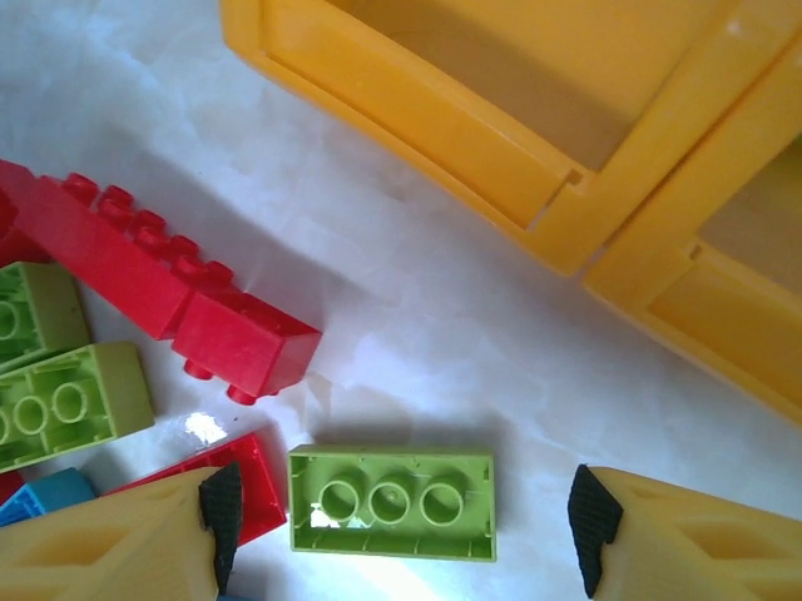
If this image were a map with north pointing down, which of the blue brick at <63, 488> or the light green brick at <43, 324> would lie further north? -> the blue brick
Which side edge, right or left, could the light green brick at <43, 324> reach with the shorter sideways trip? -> left
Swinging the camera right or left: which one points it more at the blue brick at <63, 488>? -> left
